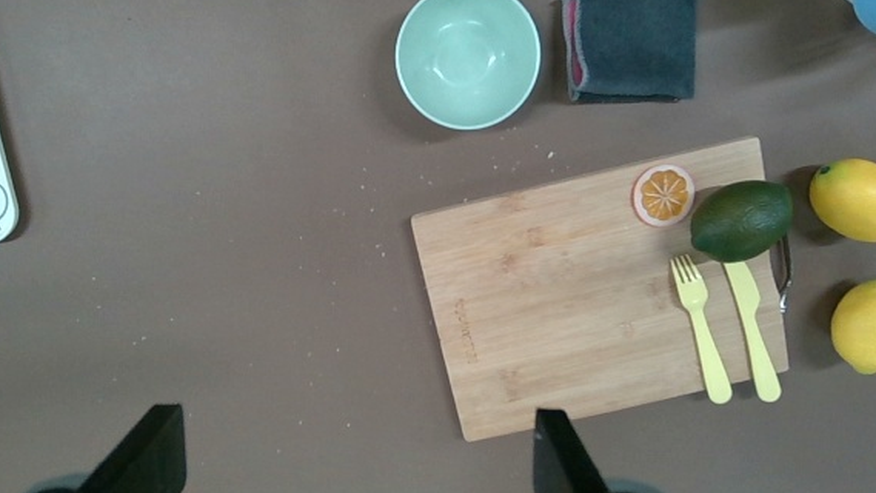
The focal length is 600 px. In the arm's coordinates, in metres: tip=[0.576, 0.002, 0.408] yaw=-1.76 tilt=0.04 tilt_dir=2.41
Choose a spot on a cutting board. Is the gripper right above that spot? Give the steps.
Cutting board: pixel (556, 307)
Going straight down, the gripper lands at: (398, 202)
Error right in the picture ~ 0.149 m
Error up in the picture ~ -0.100 m
Picture right, in the arm's axes = (cos(yaw), sin(yaw)) = (cos(-1.76), sin(-1.76)) = (-0.188, -0.982)
Picture up, in the arm's axes = (-sin(yaw), cos(yaw)) = (0.982, -0.188)
Move = error right * picture right + error up * picture up = 0.149 * (-0.188, -0.982) + (-0.100) * (0.982, -0.188) = (-0.126, -0.128) m
New position = tip + move = (0.576, 0.002) + (-0.126, -0.128) = (0.450, -0.126) m
Distance to move = sqrt((-0.126)**2 + (-0.128)**2) = 0.180 m
Lined up (within 0.02 m)? 0.180 >= 0.02, so no
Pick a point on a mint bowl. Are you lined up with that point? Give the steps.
Mint bowl: pixel (467, 40)
Going straight down, the gripper lands at: (398, 202)
Error right in the picture ~ 0.061 m
Error up in the picture ~ 0.147 m
Picture right, in the arm's axes = (cos(yaw), sin(yaw)) = (cos(-1.76), sin(-1.76)) = (-0.188, -0.982)
Picture up, in the arm's axes = (-sin(yaw), cos(yaw)) = (0.982, -0.188)
Move = error right * picture right + error up * picture up = 0.061 * (-0.188, -0.982) + 0.147 * (0.982, -0.188) = (0.133, -0.088) m
New position = tip + move = (0.576, 0.002) + (0.133, -0.088) = (0.709, -0.086) m
Distance to move = sqrt(0.133**2 + (-0.088)**2) = 0.159 m
Lined up (within 0.02 m)? 0.159 >= 0.02, so no
